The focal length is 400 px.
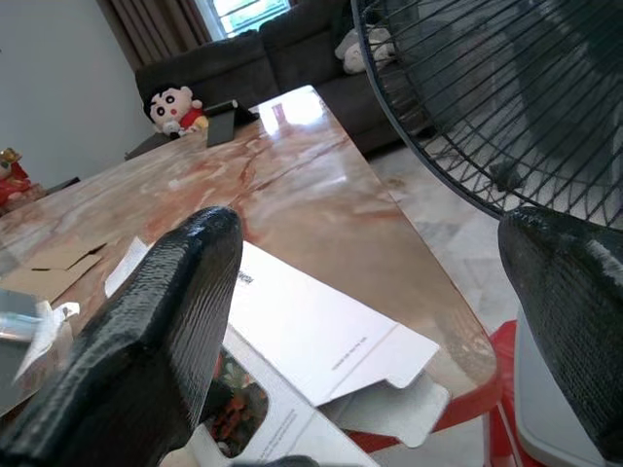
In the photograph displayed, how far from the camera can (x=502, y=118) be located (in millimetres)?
202

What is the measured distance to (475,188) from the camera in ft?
0.751

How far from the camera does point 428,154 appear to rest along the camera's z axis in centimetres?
23.2

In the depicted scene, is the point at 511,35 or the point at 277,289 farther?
the point at 277,289

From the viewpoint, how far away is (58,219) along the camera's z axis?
2.345 ft

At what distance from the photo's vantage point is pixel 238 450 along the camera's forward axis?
167 millimetres

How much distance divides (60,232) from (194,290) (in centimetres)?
69.0

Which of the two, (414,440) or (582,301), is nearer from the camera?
(582,301)

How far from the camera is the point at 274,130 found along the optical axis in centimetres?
66.7

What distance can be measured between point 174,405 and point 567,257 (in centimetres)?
7.5

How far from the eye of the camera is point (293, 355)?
0.679ft

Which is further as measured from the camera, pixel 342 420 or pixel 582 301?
pixel 342 420

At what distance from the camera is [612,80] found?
17.3 centimetres

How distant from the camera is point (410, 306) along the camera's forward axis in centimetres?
22.0

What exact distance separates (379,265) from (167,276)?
207 millimetres

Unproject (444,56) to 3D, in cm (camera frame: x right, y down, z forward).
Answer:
(6.7, -8.6, 19.1)

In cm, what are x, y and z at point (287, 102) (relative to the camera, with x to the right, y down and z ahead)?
(-4.5, -26.7, 80.7)

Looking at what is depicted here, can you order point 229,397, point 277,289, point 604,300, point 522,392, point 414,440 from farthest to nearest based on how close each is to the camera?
point 522,392
point 277,289
point 229,397
point 414,440
point 604,300

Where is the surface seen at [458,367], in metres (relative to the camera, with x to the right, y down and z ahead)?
(0.068, 0.062, 0.179)

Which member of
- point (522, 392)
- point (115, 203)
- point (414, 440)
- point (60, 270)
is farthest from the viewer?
point (115, 203)

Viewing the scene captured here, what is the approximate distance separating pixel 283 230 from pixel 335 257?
80 millimetres

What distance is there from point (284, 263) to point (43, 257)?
0.396 meters
